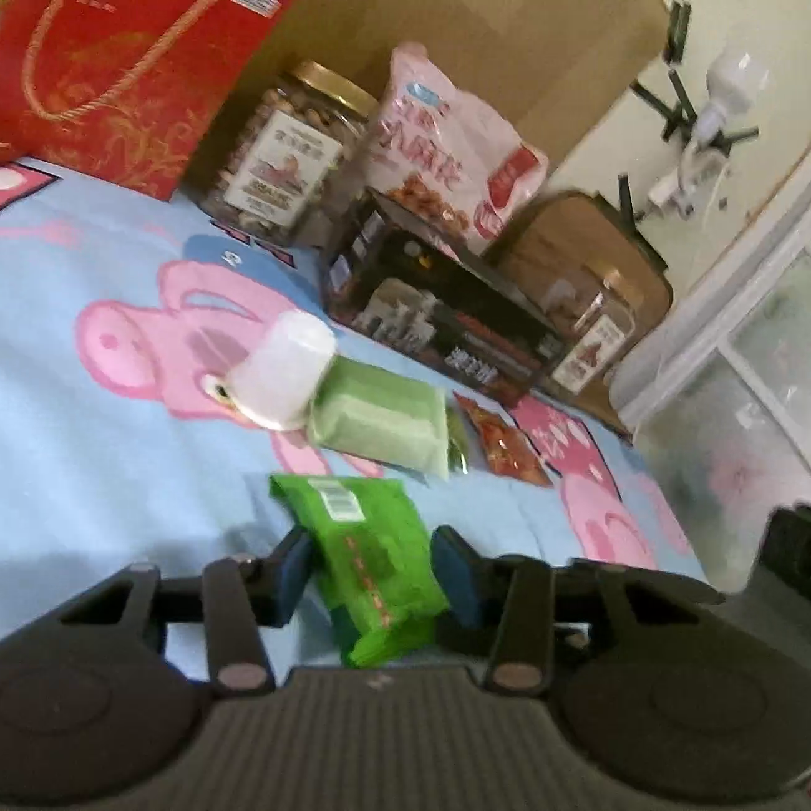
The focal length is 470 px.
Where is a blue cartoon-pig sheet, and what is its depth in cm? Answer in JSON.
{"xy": [25, 406], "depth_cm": 12.5}
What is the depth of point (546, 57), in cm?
36.7
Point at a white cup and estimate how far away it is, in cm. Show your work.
Position in the image: (287, 375)
Opposite edges: (249, 418), (329, 327)
Size in the image = √((329 − 249)² + (418 − 327)²) = 121 px
Physical size ≈ 5.3 cm
Distance from the camera = focal length × physical size ÷ size in the image = 470 × 5.3 ÷ 121 = 20.6 cm
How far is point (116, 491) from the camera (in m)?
0.132
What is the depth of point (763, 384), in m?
0.558
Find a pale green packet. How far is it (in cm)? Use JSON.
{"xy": [381, 425], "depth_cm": 21.9}
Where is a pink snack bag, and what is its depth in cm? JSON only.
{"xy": [443, 138], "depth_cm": 38.0}
